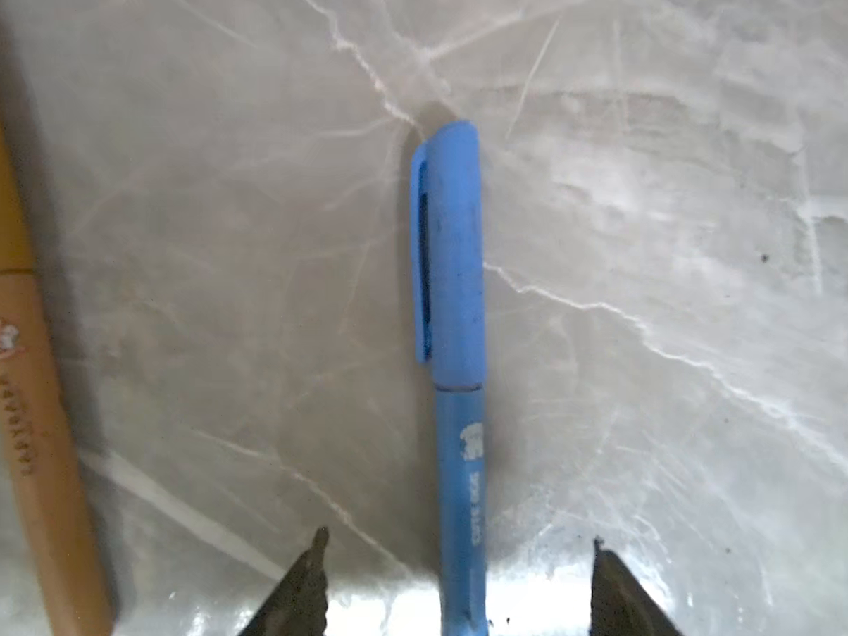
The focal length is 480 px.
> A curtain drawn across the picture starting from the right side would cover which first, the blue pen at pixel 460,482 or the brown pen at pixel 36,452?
The blue pen
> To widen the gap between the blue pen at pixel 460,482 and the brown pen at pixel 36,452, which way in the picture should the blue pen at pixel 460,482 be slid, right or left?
Right
